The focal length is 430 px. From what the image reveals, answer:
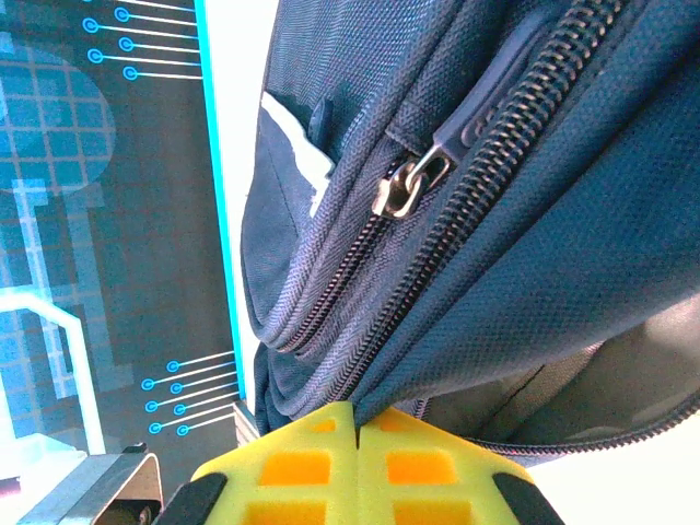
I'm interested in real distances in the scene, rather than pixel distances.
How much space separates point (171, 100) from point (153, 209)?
0.160m

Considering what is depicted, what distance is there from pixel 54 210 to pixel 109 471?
0.538 m

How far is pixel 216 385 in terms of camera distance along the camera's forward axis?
70.6cm

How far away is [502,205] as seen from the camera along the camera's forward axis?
7.2 cm

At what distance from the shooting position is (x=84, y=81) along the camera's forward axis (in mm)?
557

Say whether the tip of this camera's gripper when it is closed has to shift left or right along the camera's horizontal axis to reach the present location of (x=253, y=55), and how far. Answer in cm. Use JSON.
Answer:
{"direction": "left", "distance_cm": 10.4}

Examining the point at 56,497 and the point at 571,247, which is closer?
the point at 571,247

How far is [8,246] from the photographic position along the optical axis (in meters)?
0.536

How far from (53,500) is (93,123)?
575 mm

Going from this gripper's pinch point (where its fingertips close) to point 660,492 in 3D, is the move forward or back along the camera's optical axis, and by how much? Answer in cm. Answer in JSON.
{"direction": "forward", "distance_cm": 7.8}

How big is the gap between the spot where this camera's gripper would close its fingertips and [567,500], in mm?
174

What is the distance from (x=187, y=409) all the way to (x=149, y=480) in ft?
1.917

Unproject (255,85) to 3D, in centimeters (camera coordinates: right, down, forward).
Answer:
(-10.2, -19.2, 45.2)

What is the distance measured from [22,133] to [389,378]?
64.1 cm

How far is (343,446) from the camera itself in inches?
2.77

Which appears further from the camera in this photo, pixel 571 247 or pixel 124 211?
pixel 124 211

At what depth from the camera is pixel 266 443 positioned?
0.237 ft

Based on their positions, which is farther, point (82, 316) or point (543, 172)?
point (82, 316)

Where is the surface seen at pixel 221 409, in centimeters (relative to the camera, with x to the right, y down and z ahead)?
(-21.8, 24.0, 71.6)

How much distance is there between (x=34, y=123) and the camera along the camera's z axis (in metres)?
0.534

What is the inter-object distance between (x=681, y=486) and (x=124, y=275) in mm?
642

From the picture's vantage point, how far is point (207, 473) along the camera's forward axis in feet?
0.208

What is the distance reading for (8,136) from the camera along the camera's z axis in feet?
1.713

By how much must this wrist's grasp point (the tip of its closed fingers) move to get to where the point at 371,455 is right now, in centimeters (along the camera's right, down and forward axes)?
(0.2, -0.5, -2.5)

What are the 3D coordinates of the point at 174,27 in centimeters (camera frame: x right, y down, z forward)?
(-25.3, -34.1, 60.4)

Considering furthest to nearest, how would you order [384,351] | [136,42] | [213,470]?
[136,42] > [384,351] > [213,470]

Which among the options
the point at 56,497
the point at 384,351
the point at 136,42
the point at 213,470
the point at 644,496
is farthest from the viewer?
the point at 136,42
